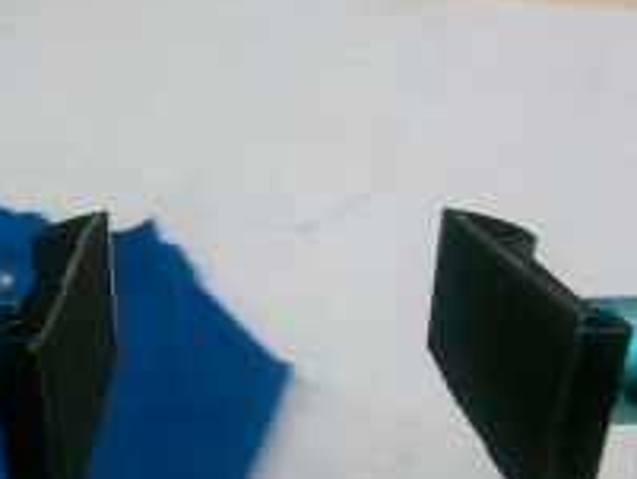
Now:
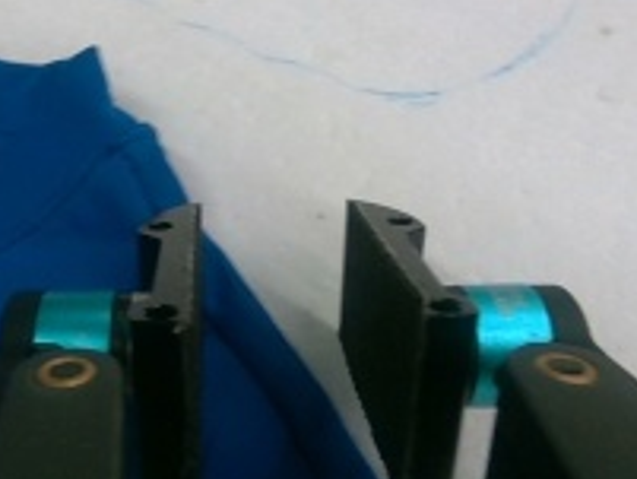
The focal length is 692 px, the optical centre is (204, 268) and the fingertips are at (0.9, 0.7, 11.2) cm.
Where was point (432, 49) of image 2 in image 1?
[307, 204]
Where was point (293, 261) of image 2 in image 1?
[270, 321]
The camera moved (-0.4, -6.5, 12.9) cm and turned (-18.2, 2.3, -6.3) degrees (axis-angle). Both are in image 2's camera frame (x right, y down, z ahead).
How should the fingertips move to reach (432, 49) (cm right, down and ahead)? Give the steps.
Match in image 1: (307, 204)
Lens distortion: small
With the camera's turn undone = (307, 204) rotated by (18.2, -2.3, 6.3) degrees = (306, -20)
Shift in x = 306 − 432 = -126 px
Pixels from centre = 306 − 204 = 102 px
Depth = (focal length × move right − pixels from centre × move ahead) ÷ shift = (692 × (-0.4) − 102 × 12.9) ÷ (-126) = (-276.8 − 1315.8) ÷ (-126) = -1592.6 ÷ (-126) = 12.6 cm
Right of the camera = (x − centre x) × depth ÷ focal length = (432 − 204) × 12.6 ÷ 692 = 4.2 cm
Down from the camera = (y − centre y) × depth ÷ focal length = (49 − 268) × 12.6 ÷ 692 = -4.0 cm
From the fingertips = (right, down, depth) − fingertips = (4.2, -4.0, 12.6) − (0.9, 0.7, 11.2) = (3.3, -4.7, 1.4) cm
Is that point where the fingertips would close? no
